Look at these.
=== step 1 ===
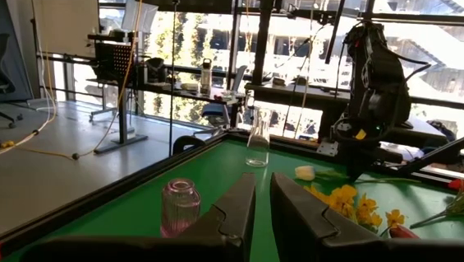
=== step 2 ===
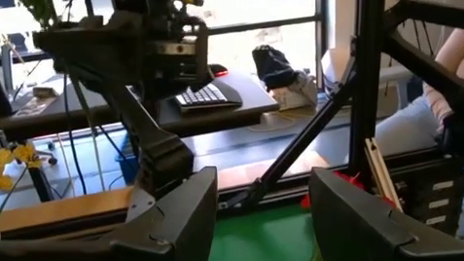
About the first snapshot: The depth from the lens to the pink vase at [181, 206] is 0.33 m.
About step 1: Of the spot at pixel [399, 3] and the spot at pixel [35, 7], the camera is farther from the spot at pixel [35, 7].
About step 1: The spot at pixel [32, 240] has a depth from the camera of 0.33 m.
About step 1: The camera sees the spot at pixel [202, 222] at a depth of 0.06 m.
